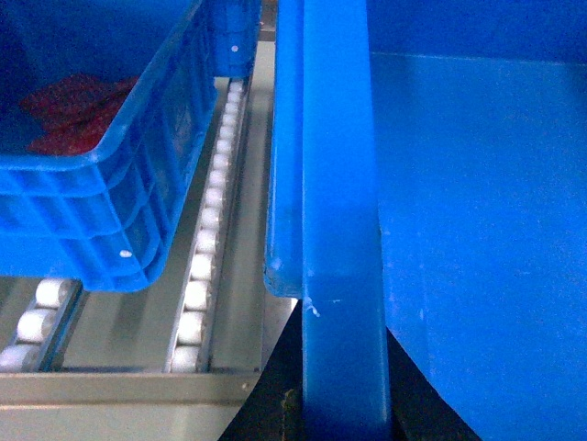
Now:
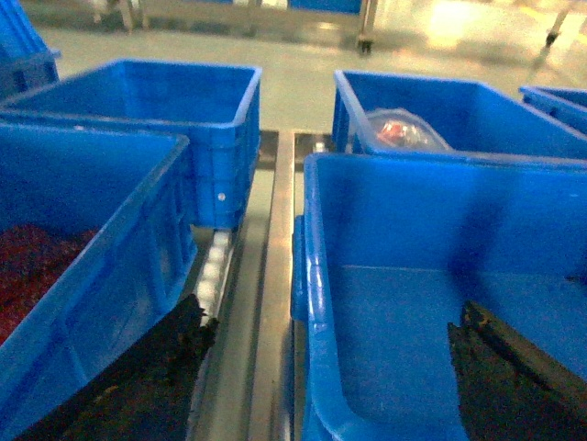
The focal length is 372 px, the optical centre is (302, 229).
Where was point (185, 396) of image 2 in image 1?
on the gripper
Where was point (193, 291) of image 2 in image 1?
[213, 148]
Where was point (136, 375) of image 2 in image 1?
on the gripper
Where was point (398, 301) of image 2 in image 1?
hidden
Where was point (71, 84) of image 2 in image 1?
out of view
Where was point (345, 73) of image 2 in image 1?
out of view
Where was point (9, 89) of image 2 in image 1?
out of view
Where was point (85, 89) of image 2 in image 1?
out of view
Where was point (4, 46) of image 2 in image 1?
out of view
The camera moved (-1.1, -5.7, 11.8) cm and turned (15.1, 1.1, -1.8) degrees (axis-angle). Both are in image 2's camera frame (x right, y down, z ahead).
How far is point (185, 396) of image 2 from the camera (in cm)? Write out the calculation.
In image 1: it moves with the camera, so can't triangulate
Estimated depth ≈ 8.3 cm
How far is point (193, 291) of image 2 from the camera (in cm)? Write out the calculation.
In image 1: (213, 148)
Lens distortion: small
With the camera's turn undone = (213, 148) rotated by (-15.1, -1.1, 1.8) degrees = (209, 244)
Shift in y = 244 - 291 = -47 px
Pixels from centre = 244 - 229 = 15 px
Depth = (focal length * move down - pixels from centre * move ahead) / shift = (372 * (-5.7) - 15 * 11.8) / (-47) = (-2120.4 - 177) / (-47) = -2297.4 / (-47) = 48.9 cm
